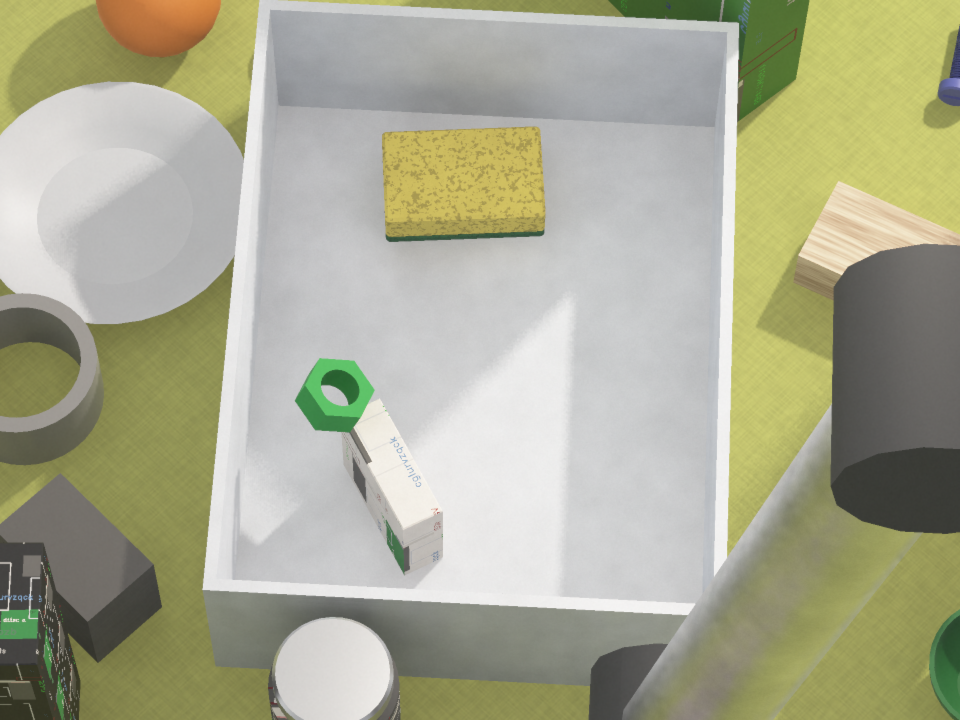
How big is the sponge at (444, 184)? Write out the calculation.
Actual span ≈ 10.1 cm
Endpoints: (384, 187), (543, 181)
Apparent span = √((543 − 384)² + (187 − 181)²) = 159 px
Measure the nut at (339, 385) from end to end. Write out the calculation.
Actual span ≈ 4.8 cm
Endpoints: (316, 429), (352, 361)
Apparent span = √((352 − 316)² + (429 − 361)²) = 77 px
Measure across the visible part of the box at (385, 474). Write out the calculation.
Actual span ≈ 10.0 cm
Endpoints: (357, 422), (433, 561)
Apparent span = √((433 − 357)² + (561 − 422)²) = 158 px
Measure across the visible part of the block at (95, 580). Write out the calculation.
Actual span ≈ 10.4 cm
Endpoints: (26, 502), (137, 628)
Apparent span = √((137 − 26)² + (628 − 502)²) = 168 px
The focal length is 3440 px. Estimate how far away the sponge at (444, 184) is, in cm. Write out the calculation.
Distance from the camera = focal length × actual span ÷ apparent span = 3440 × 10.1 ÷ 159 = 218.5 cm
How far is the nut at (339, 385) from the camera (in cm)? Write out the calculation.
Distance from the camera = focal length × actual span ÷ apparent span = 3440 × 4.8 ÷ 77 = 214.4 cm
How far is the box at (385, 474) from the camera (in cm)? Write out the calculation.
Distance from the camera = focal length × actual span ÷ apparent span = 3440 × 10.0 ÷ 158 = 217.7 cm
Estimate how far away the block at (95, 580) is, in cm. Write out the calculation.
Distance from the camera = focal length × actual span ÷ apparent span = 3440 × 10.4 ÷ 168 = 213.0 cm
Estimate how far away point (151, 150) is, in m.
2.233
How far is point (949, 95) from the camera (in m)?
2.247
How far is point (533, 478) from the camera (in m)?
2.133
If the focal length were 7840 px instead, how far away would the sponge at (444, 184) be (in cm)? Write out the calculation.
Distance from the camera = focal length × actual span ÷ apparent span = 7840 × 10.1 ÷ 159 = 498.0 cm
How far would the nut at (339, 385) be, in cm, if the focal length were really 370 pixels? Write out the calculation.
Distance from the camera = focal length × actual span ÷ apparent span = 370 × 4.8 ÷ 77 = 23.1 cm
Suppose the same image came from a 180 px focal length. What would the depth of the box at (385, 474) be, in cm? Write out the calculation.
Distance from the camera = focal length × actual span ÷ apparent span = 180 × 10.0 ÷ 158 = 11.4 cm
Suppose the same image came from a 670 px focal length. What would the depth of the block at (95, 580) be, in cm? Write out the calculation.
Distance from the camera = focal length × actual span ÷ apparent span = 670 × 10.4 ÷ 168 = 41.5 cm
